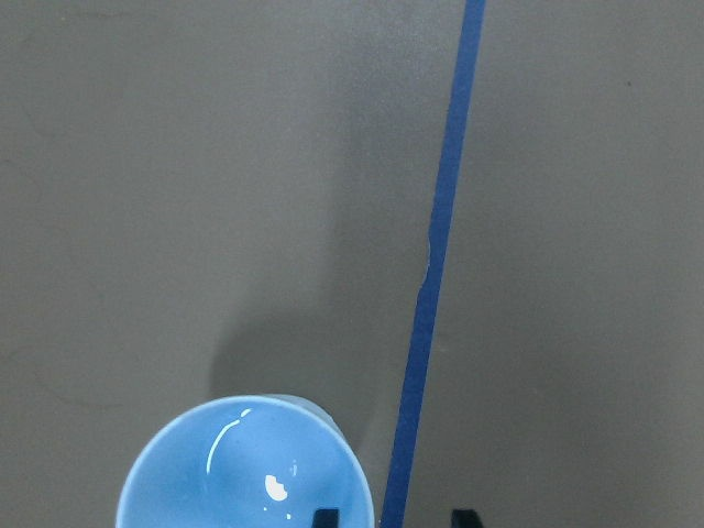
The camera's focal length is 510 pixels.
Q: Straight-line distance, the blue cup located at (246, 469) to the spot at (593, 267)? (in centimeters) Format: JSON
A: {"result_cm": 19.2}
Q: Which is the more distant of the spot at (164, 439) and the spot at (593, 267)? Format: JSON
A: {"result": "spot at (593, 267)"}
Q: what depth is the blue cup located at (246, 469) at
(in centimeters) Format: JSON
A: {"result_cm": 23.2}
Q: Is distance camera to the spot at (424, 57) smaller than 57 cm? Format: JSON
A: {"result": true}
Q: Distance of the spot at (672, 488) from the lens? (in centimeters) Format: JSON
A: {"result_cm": 23.6}
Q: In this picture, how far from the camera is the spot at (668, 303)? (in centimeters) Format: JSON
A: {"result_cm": 24.9}
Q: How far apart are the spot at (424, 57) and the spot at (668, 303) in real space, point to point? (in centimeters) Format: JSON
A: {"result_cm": 17.4}
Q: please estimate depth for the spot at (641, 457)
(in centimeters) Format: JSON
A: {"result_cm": 23.8}
